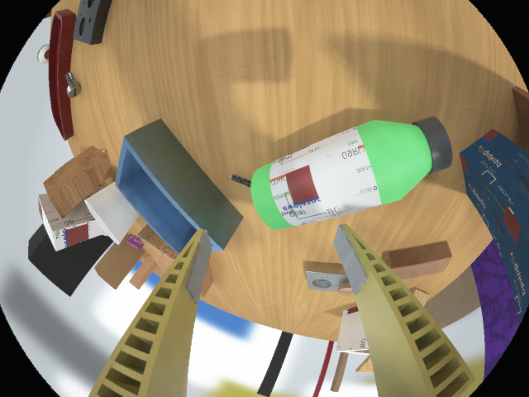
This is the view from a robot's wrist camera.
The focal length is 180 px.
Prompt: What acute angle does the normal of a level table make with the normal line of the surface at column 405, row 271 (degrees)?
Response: Approximately 0°.

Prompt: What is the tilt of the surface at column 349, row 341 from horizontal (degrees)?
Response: Approximately 90°.

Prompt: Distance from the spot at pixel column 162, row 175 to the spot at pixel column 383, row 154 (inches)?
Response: Approximately 6 in.

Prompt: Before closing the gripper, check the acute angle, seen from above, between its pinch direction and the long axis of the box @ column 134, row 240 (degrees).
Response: Approximately 12°.

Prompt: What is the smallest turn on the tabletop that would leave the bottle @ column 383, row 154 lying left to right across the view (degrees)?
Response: Approximately 35°.

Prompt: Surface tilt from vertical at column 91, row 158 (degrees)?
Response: Approximately 0°.

